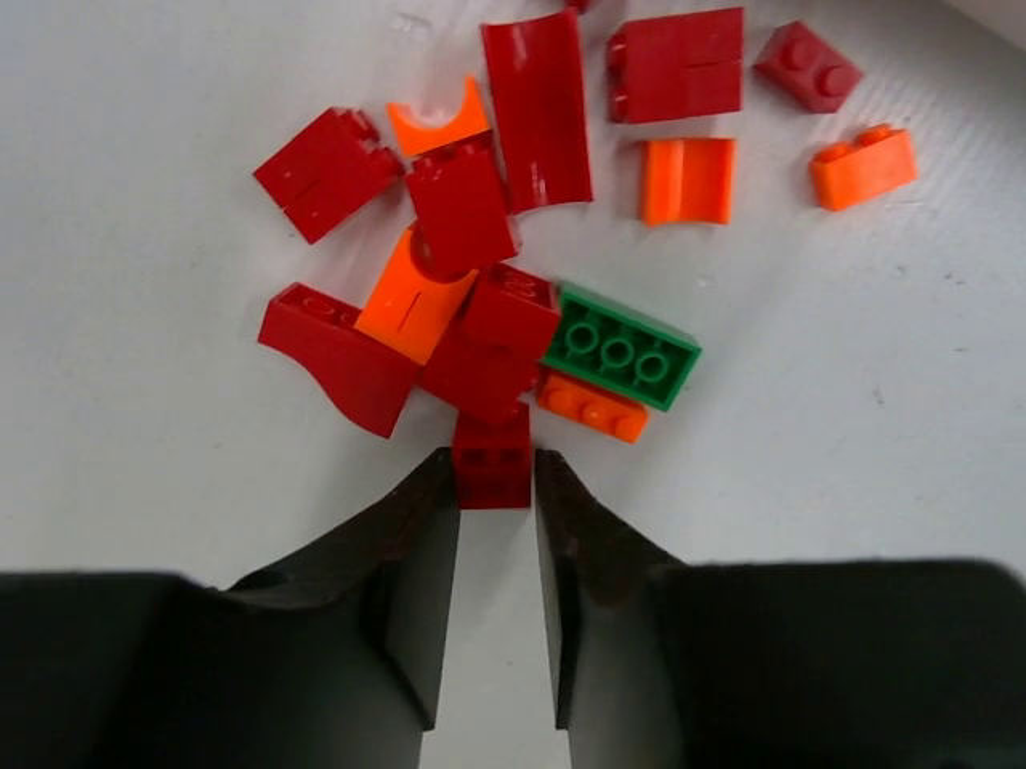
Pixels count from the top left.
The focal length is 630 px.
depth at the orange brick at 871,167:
0.116 meters
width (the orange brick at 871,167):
0.011 meters
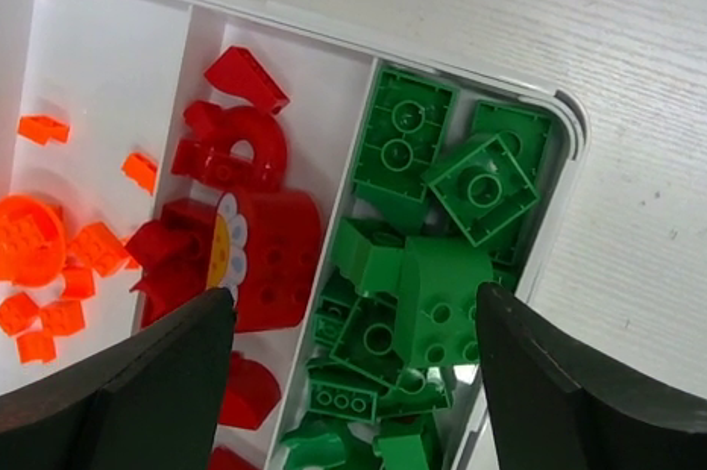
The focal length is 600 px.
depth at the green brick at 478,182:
0.229 meters
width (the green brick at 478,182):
0.032 meters
